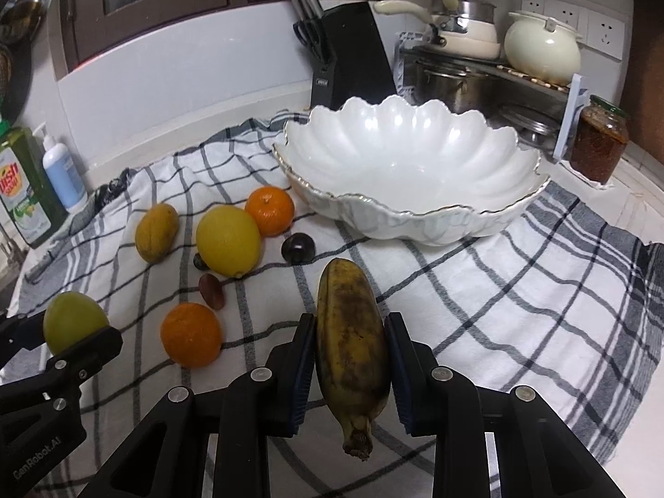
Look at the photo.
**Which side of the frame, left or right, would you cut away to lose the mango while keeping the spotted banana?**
left

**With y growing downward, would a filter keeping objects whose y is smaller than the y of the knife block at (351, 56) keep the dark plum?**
no

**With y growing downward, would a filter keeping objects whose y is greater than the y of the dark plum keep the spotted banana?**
yes

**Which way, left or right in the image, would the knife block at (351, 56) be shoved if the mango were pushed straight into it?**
right

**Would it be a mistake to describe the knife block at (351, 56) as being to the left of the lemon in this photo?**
yes

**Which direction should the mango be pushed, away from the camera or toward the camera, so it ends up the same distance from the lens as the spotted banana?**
toward the camera

